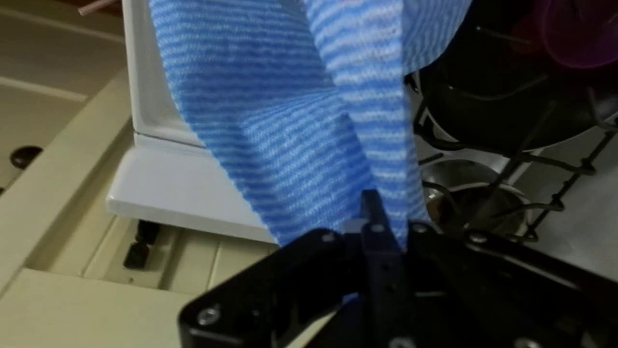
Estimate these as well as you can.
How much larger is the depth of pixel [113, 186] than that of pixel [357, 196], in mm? It's 320 mm farther away.
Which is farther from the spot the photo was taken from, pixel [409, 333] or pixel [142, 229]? Probably pixel [142, 229].
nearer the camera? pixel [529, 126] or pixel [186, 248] Pretty sure it's pixel [529, 126].
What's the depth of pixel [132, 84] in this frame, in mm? That's 483 mm.
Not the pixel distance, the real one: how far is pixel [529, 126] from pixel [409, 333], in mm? roughly 380 mm
